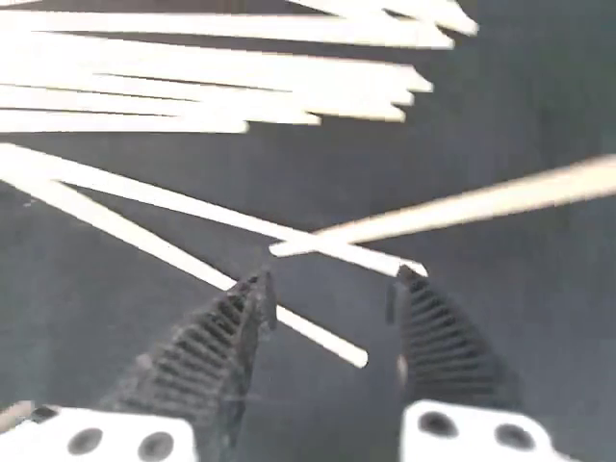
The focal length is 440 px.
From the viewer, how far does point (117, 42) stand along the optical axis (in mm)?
175

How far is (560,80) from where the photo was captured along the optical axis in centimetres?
20.4

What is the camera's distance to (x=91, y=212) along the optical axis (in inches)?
7.44

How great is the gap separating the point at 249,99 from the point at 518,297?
172 mm

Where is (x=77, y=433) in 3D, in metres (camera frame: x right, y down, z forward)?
(-0.038, 0.035, 0.074)

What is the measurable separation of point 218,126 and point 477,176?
0.408ft

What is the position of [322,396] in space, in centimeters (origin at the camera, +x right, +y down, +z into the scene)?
(1.1, 9.0, 23.1)

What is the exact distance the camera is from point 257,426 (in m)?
0.230

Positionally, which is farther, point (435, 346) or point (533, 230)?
point (533, 230)

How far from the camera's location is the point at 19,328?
0.645 ft

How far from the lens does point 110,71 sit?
0.177m

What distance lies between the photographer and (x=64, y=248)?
0.191 meters

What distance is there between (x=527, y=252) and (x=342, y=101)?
125 mm

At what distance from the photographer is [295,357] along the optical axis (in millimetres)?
223

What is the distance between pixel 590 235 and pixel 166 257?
0.214 m

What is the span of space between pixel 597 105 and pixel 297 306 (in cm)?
17.4

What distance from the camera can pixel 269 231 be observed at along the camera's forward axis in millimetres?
203

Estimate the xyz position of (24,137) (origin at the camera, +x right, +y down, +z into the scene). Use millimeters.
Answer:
(-113, -36, 178)

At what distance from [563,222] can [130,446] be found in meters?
0.225

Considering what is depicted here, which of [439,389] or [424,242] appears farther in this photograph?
[424,242]

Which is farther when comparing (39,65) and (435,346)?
(39,65)
